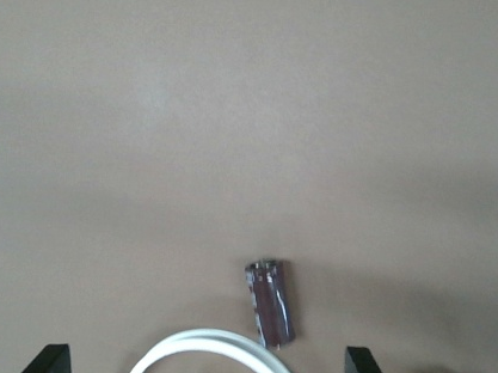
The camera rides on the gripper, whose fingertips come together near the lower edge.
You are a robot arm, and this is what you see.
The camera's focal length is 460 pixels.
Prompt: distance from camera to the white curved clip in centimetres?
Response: 36.1cm

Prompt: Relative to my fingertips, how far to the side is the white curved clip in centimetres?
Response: 0.2cm to the right

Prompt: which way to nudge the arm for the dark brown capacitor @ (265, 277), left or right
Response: right

